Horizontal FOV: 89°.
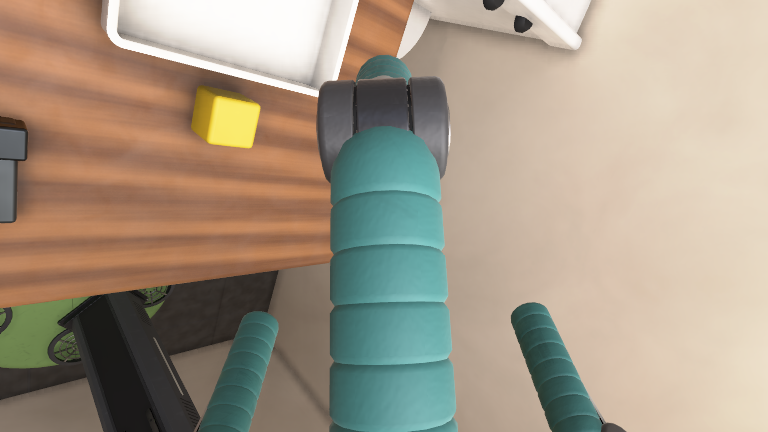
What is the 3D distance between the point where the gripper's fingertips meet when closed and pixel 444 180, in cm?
107.3

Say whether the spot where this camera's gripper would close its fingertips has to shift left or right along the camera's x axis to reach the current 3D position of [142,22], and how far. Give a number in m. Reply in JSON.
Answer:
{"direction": "left", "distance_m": 0.218}

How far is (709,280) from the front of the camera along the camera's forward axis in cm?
76.9

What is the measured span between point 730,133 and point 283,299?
161.7 centimetres

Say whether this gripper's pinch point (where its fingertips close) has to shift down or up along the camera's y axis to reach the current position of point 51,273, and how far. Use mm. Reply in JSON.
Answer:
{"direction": "down", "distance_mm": 44}

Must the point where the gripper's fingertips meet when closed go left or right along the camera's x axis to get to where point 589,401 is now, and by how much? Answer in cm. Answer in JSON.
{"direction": "right", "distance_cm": 5.7}

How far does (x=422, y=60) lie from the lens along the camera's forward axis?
123.0 cm

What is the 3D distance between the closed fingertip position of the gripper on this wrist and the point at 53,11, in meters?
0.366

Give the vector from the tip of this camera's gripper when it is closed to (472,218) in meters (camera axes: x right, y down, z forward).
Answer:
(0.250, -0.007, 0.990)

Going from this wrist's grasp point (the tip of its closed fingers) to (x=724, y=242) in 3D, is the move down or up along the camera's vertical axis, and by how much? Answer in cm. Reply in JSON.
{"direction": "down", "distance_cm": 3.7}

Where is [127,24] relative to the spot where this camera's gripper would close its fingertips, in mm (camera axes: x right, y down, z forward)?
(-228, -182, 213)

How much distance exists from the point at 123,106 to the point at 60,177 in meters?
0.087

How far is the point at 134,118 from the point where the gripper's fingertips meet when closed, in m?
0.368

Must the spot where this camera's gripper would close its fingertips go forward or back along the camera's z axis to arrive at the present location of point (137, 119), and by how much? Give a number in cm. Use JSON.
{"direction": "forward", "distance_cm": 25.3}

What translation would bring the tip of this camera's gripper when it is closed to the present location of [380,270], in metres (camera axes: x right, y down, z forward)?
(-0.003, -0.008, -0.092)

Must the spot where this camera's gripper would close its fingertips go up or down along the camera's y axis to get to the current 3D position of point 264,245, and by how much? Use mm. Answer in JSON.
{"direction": "down", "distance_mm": 29}

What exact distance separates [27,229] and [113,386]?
0.672m

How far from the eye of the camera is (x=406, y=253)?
0.041m

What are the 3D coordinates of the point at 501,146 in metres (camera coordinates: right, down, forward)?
(0.316, -0.187, 1.058)

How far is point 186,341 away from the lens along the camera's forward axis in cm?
163.7
